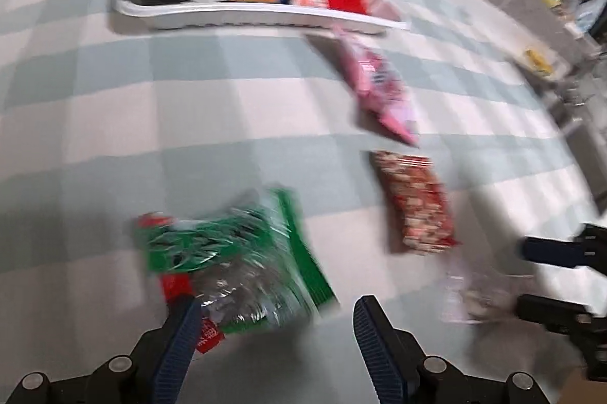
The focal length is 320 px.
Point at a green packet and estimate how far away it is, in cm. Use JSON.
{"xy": [250, 269], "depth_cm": 14.0}
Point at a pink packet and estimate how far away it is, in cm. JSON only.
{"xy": [373, 78], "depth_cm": 23.4}
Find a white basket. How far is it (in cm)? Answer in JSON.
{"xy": [173, 16], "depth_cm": 20.2}
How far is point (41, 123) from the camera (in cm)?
15.8
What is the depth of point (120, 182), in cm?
16.1
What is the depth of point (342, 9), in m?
0.284
